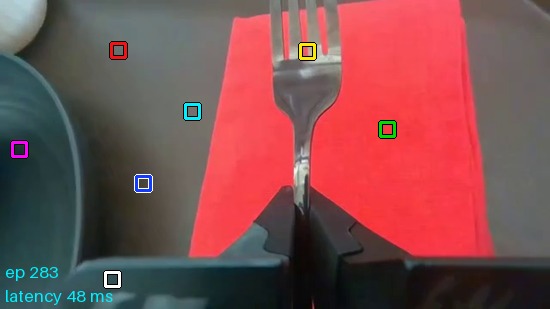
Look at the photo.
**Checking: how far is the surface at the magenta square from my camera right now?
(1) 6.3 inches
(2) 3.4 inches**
(1)

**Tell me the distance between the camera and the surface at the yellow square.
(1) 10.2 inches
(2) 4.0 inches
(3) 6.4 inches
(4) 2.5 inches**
(2)

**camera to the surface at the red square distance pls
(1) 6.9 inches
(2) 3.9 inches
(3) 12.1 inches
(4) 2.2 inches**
(1)

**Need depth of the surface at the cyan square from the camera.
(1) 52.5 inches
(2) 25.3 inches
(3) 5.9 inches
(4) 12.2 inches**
(3)

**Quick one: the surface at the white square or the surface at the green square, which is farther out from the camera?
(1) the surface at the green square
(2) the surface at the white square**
(1)

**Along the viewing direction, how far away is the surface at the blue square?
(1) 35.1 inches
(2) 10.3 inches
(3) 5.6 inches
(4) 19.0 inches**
(3)

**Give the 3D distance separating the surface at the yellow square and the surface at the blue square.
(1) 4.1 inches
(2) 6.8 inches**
(1)

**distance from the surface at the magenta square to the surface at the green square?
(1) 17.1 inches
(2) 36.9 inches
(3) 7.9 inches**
(3)

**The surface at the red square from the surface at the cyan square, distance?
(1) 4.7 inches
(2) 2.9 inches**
(2)

